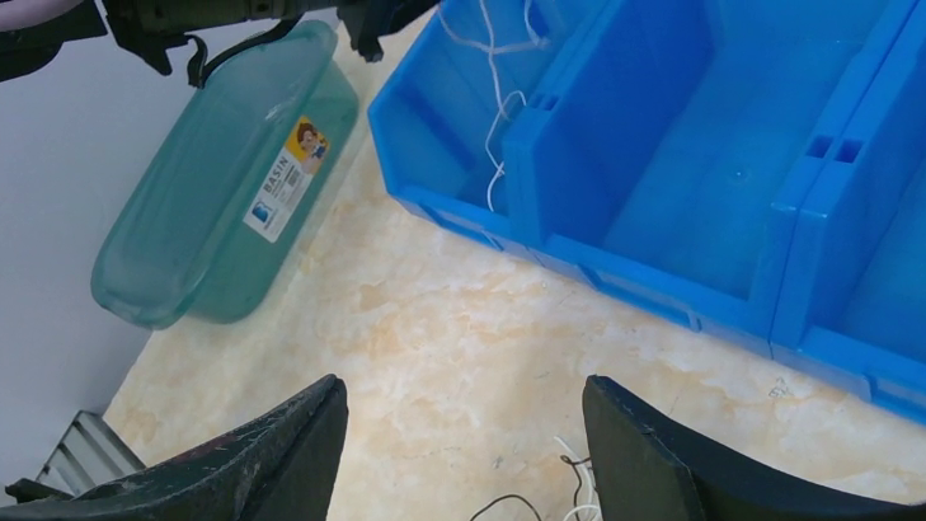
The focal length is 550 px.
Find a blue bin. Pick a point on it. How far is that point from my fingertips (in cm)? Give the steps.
Where the fingertips would meet: pixel (467, 384), depth: about 14.9 cm
Blue bin: pixel (898, 314), depth: about 27.7 cm
Forward = object depth - fingertip depth = 27.7 - 14.9 = 12.8 cm
Right of the fingertips: about 21.7 cm
Down from the fingertips: about -1.8 cm
Total distance = sqrt(forward^2 + right^2 + down^2) = sqrt(12.8^2 + 21.7^2 + (-1.8)^2) = 25.3 cm
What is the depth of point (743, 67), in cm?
38.5
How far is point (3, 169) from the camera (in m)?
0.558
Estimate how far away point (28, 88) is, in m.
0.561
